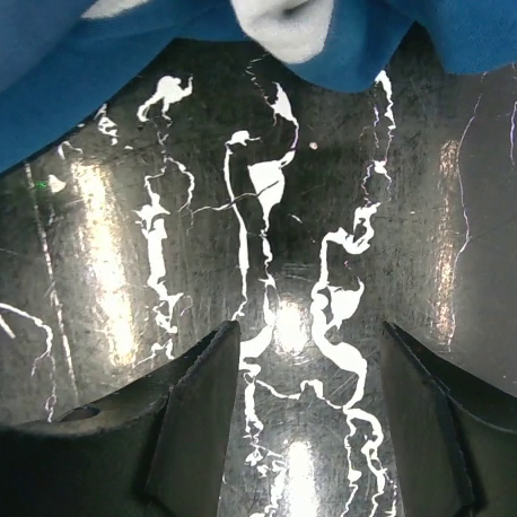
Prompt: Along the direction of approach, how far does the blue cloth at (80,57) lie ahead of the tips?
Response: Roughly 2.4 inches

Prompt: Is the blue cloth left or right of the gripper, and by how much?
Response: Left: 2.8 inches

